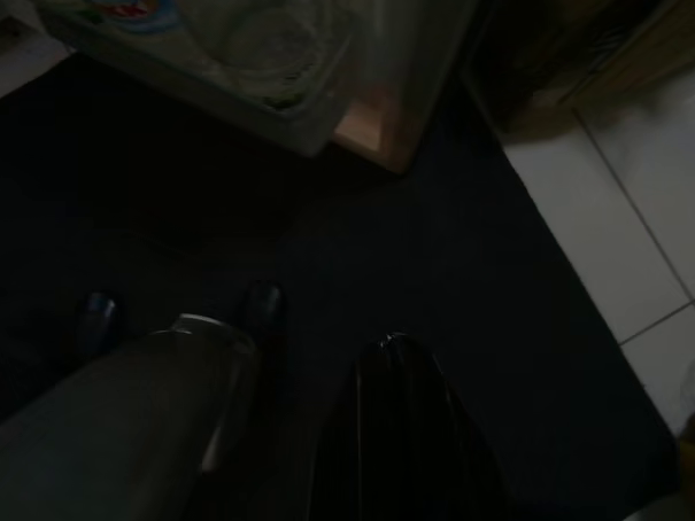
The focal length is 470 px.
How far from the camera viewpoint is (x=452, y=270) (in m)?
0.623

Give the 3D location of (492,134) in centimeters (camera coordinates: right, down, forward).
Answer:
(19.9, -17.3, 63.2)

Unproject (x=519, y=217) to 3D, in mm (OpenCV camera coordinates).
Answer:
(237, -59, 633)

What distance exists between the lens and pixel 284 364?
608 mm

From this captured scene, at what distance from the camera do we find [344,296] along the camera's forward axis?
2.012ft

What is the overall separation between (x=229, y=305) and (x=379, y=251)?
0.212m

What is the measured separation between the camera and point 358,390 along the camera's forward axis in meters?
0.083

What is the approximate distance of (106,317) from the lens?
0.595 metres

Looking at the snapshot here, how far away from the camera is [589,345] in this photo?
625mm

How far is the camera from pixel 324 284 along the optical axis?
614 millimetres

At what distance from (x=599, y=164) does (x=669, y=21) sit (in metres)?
0.267

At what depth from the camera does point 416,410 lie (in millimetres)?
77

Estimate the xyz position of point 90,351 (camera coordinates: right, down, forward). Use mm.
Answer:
(-330, 117, 594)

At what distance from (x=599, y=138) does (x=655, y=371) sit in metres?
0.330

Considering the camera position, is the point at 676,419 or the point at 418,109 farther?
the point at 676,419

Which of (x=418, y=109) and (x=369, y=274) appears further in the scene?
(x=369, y=274)

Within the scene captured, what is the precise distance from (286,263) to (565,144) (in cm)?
42.1

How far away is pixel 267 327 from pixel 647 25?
0.506 m

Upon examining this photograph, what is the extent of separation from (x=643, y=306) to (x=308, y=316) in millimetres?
460

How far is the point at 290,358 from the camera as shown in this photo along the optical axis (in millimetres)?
608

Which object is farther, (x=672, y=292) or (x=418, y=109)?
(x=672, y=292)
